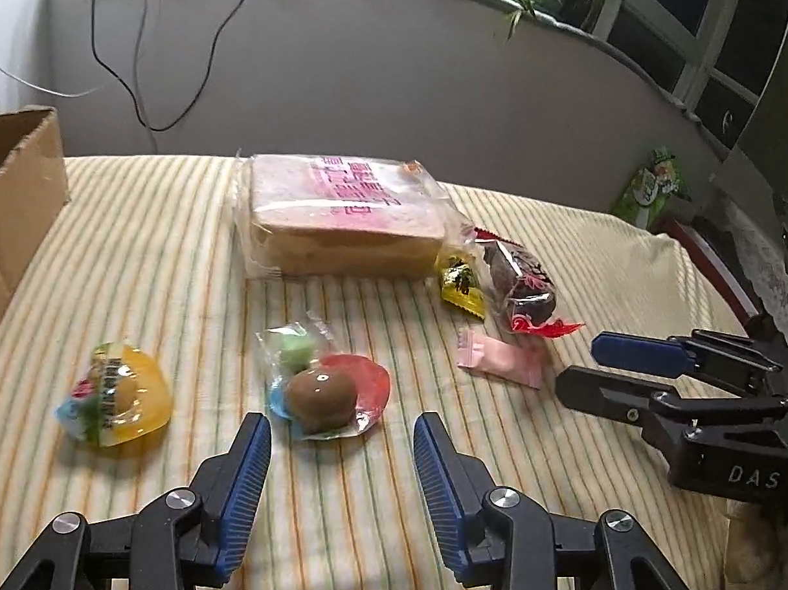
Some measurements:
<question>Which of the yellow jelly cup near (116,402) or the bagged bread near (344,214) leaves more empty space between itself and the bottom of the image?</question>
<answer>the bagged bread</answer>
<question>If the small green sweet near (293,346) were pushed straight away from the green packet near (651,185), which way would it move from the camera's view, right or left?</question>
<answer>left</answer>
<question>If depth is the z coordinate along the optical axis, pointing away from the lens, is the depth of the yellow jelly cup near (116,402) higher than that of the green packet near (651,185)?</question>
<answer>no</answer>
<question>If the camera focused exactly on the small yellow packet near (460,279), would the yellow jelly cup near (116,402) be blurred because it lies in front of the focus or behind the focus?</question>
<answer>in front of the focus</answer>
<question>Which direction of camera yaw, left or right, would bring the yellow jelly cup near (116,402) closer to the middle of the image?</question>
<answer>left</answer>
<question>If a finger tracing straight across the picture must touch the green packet near (651,185) before the small yellow packet near (460,279), does it start from the left or right?</question>
<answer>right</answer>
